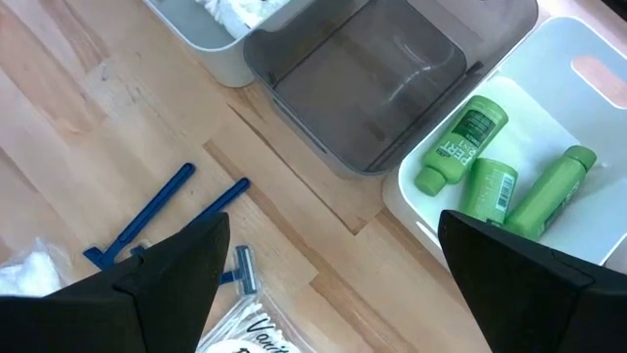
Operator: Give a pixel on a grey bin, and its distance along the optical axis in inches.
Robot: (364,80), 12.0 inches
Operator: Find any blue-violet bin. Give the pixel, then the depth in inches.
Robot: I can't see the blue-violet bin here.
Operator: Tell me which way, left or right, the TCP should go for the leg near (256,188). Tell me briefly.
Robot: I can't spot any leg.
